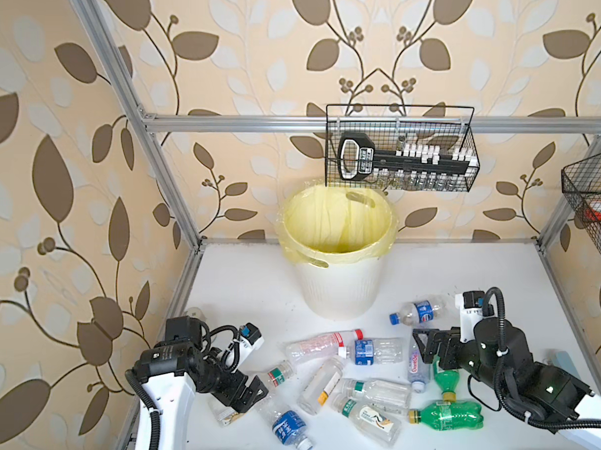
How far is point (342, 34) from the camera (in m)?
0.794
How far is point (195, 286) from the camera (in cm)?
113.2
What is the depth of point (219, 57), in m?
0.830
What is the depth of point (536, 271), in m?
1.152
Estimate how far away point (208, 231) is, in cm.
124.0
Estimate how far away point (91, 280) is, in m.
0.789
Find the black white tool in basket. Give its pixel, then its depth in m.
(359, 159), 0.854 m
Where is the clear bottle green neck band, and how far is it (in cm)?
(390, 397), 87.7 cm
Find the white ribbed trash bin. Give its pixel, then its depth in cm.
(348, 289), 92.4 cm
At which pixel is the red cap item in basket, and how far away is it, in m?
(599, 210), 0.817 m
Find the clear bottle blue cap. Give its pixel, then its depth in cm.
(427, 310), 99.2 cm
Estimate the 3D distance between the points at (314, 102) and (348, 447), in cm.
83.3
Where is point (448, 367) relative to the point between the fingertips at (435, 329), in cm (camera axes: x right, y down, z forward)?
0.1, 5.6, -9.5
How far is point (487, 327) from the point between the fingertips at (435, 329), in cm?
19.2
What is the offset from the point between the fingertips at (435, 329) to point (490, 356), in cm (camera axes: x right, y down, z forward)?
3.1, 1.1, -21.0
